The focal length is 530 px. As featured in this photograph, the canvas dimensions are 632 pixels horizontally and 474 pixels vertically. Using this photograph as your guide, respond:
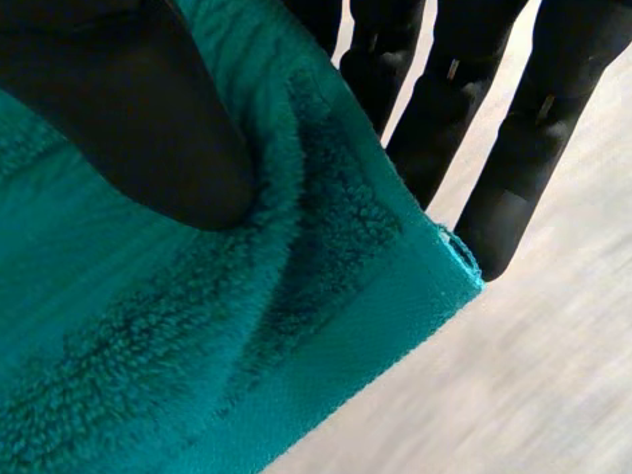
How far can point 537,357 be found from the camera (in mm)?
597

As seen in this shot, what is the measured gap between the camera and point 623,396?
1.981 feet

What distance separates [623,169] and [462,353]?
0.330 meters

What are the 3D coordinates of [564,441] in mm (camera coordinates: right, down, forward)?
(280, 230, 579)

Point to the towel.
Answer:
[93, 390]

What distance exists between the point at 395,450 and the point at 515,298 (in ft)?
0.731

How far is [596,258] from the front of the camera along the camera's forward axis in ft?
2.104

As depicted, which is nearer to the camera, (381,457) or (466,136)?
(381,457)

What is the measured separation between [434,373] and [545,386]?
0.442ft

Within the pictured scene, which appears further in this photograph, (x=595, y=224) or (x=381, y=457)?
(x=595, y=224)

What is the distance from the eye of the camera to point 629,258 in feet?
2.131

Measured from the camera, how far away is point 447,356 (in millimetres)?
579

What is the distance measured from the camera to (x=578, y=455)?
0.578m

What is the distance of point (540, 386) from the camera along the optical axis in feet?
1.935

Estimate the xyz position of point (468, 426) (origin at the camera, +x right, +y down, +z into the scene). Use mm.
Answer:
(167, 206, 565)

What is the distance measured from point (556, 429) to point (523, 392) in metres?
0.055

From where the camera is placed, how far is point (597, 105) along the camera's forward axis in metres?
0.699
